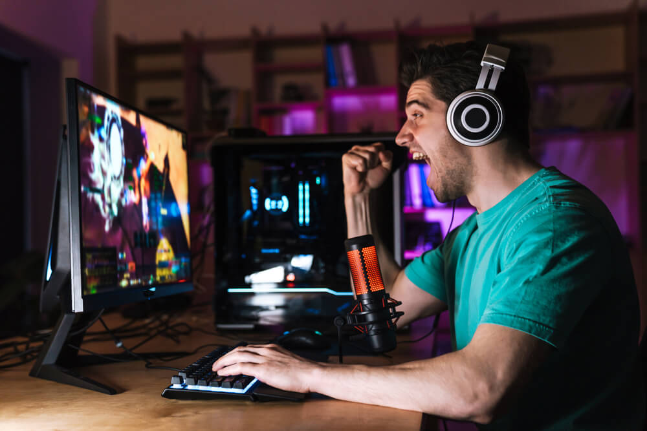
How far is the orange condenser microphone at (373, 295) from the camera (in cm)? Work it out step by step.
Opposite edges: (372, 235), (374, 352)
Physical size across the line of sight ≈ 20.0 cm
Size in the image = √((374 − 372)² + (352 − 235)²) = 117 px
Focal length ≈ 500 px
Depth = focal length × physical size ÷ size in the image = 500 × 20.0 ÷ 117 = 85.5 cm
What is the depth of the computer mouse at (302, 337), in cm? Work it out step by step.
Opposite edges: (274, 340), (330, 340)
Physical size across the line of sight ≈ 11.4 cm
Size in the image = 330 − 274 = 56 px
Depth = focal length × physical size ÷ size in the image = 500 × 11.4 ÷ 56 = 101.8 cm
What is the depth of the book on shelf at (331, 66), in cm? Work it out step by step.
Opposite edges: (329, 44), (333, 87)
Physical size across the line of sight ≈ 29.3 cm
Size in the image = √((333 − 329)² + (87 − 44)²) = 43 px
Depth = focal length × physical size ÷ size in the image = 500 × 29.3 ÷ 43 = 340.7 cm
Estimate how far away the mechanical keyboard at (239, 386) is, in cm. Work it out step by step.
Opposite edges: (162, 391), (307, 395)
Physical size across the line of sight ≈ 21.4 cm
Size in the image = √((307 − 162)² + (395 − 391)²) = 145 px
Depth = focal length × physical size ÷ size in the image = 500 × 21.4 ÷ 145 = 73.8 cm
